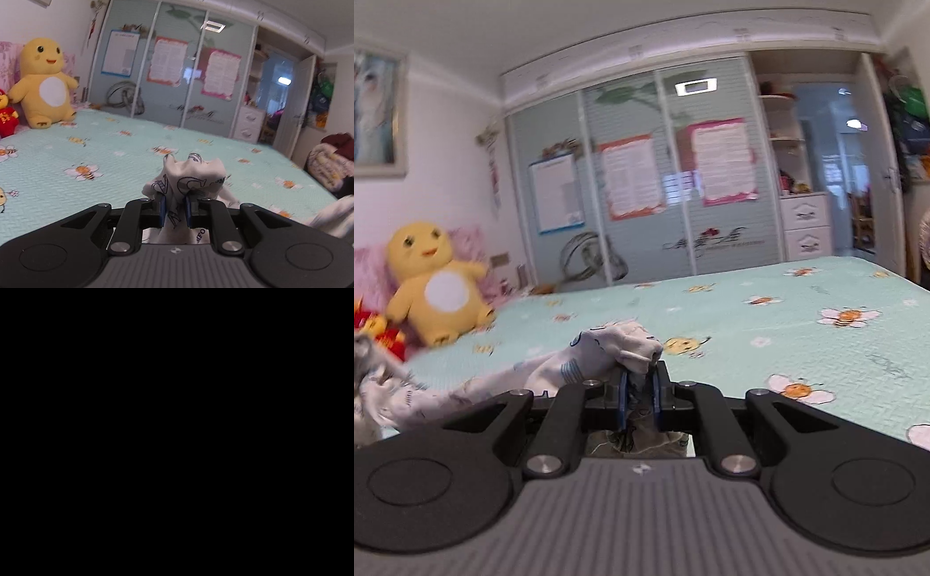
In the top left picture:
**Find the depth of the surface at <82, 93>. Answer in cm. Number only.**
187.9

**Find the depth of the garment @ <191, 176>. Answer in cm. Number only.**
11.9

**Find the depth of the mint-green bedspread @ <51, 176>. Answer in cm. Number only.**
50.7

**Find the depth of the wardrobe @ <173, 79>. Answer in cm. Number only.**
224.9

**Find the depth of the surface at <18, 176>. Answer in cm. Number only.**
43.8

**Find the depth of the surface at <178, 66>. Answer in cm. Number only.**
220.1

